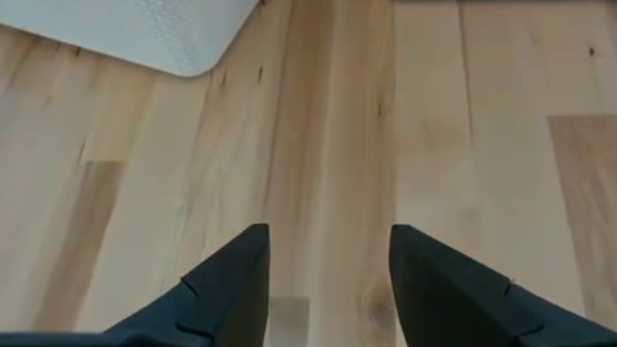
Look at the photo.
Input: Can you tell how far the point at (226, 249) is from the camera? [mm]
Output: 91
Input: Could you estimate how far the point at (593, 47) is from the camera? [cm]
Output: 30.1
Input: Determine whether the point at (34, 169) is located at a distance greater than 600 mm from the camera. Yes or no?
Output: no
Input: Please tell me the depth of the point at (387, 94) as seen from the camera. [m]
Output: 0.308
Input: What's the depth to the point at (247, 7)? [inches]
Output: 13.9
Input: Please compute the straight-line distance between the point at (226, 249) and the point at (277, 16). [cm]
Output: 30.8
